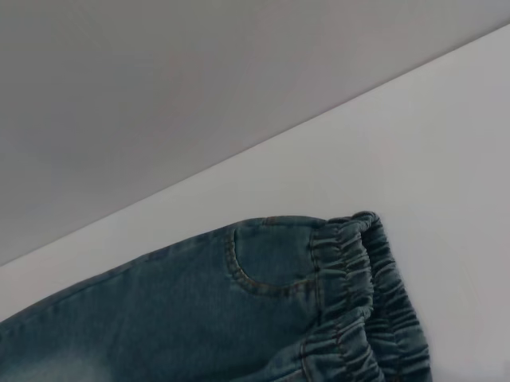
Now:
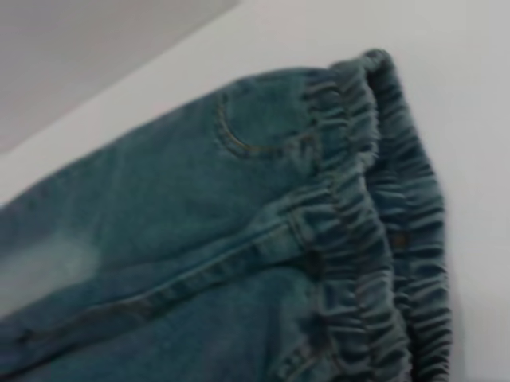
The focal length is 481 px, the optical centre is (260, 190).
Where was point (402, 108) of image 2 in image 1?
[390, 263]
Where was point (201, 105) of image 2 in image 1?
[213, 240]
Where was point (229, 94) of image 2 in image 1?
[239, 234]
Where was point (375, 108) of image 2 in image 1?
[369, 264]
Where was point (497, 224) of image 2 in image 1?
[471, 378]
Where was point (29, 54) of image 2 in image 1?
[55, 181]
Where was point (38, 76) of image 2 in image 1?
[59, 198]
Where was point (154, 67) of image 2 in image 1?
[166, 194]
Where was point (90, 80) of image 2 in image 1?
[105, 202]
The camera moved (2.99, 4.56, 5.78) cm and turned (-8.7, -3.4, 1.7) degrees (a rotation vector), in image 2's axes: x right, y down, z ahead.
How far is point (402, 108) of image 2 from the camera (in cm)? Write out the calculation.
In image 1: (390, 263)
Lens distortion: small
With the camera's turn undone = (390, 263) rotated by (8.7, 3.4, -1.7) degrees = (421, 186)
Parallax in y = 186 - 108 = 78 px
Pixels from centre = 186 - 190 = -4 px
Depth = (focal length × move down - pixels from centre × move ahead) / parallax = (481 × 4.56 - (-4) × 5.78) / 78 = (2193.36 - (-23.12)) / 78 = 2216.48 / 78 = 28.4 cm
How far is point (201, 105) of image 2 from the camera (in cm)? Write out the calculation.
In image 1: (213, 240)
Lens distortion: small
With the camera's turn undone = (213, 240) rotated by (8.7, 3.4, -1.7) degrees = (242, 168)
Parallax in y = 168 - 105 = 63 px
Pixels from centre = 168 - 190 = -22 px
Depth = (focal length × move down - pixels from centre × move ahead) / parallax = (481 × 4.56 - (-22) × 5.78) / 63 = (2193.36 - (-127.16)) / 63 = 2320.52 / 63 = 36.8 cm
